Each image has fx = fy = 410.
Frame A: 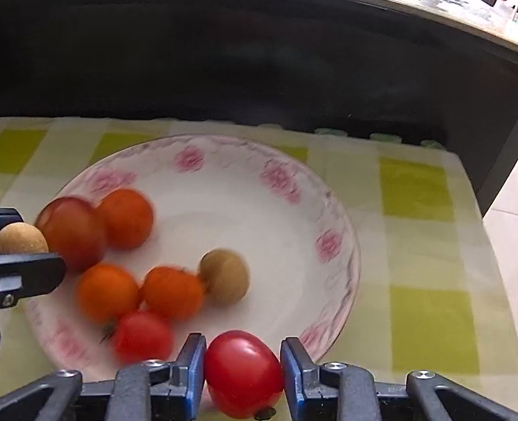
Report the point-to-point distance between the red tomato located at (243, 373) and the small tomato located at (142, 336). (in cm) 7 centimeters
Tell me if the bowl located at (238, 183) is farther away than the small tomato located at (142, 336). Yes
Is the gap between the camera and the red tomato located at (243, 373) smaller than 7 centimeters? No
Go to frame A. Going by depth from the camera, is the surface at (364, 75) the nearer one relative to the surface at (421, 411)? No
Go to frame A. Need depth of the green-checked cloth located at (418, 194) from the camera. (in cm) 28 centimeters
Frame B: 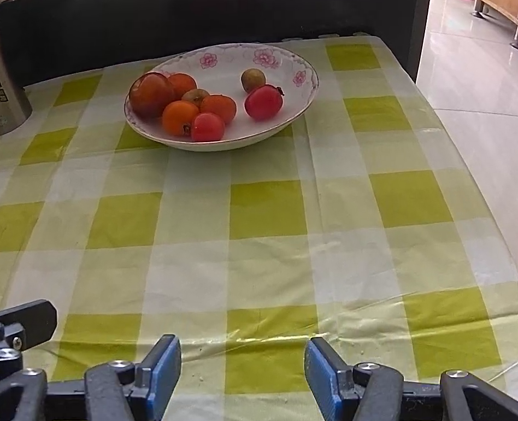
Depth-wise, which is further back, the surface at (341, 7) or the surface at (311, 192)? The surface at (341, 7)
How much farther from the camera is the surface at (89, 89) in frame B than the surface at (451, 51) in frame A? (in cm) 19 centimeters
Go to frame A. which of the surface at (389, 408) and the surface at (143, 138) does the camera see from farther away The surface at (143, 138)
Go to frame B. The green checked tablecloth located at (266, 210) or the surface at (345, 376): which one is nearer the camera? The surface at (345, 376)
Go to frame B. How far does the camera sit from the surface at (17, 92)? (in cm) 40 centimeters
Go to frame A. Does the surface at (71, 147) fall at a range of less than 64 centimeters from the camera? Yes
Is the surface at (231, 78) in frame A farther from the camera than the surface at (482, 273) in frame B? Yes
